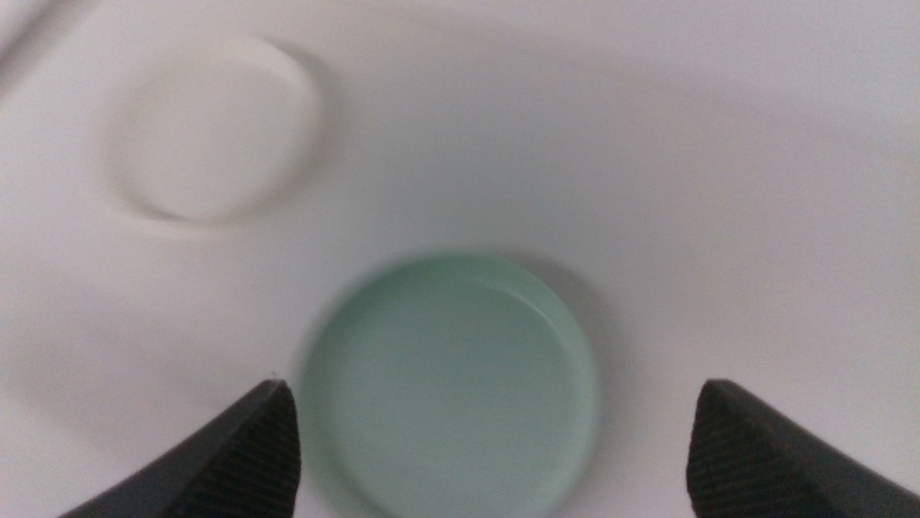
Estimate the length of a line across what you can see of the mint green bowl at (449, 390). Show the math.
Physical span ≈ 17.9 cm
Opposite edges: (299, 387), (598, 387)
Span in the image = 598 - 299 = 299 px
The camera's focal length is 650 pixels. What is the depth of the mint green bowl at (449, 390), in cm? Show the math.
Depth = focal length · physical span / span in the image = 650 · 17.9 / 299 = 38.9 cm
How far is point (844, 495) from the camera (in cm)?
7.9
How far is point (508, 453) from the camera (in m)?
0.368
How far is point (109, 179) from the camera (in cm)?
51.2
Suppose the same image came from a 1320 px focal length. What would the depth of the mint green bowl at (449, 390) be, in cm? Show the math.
Depth = focal length · physical span / span in the image = 1320 · 17.9 / 299 = 79.0 cm
